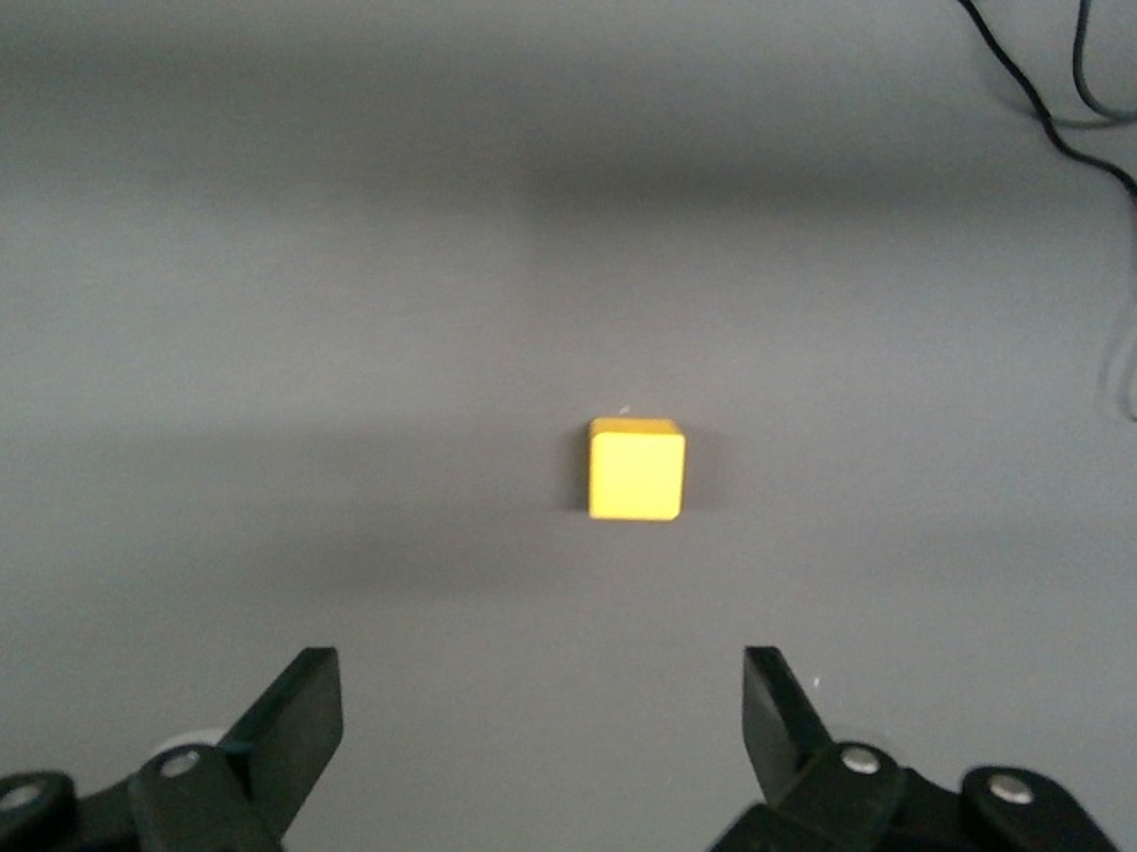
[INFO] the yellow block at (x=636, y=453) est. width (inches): 2.1
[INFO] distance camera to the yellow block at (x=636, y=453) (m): 0.387
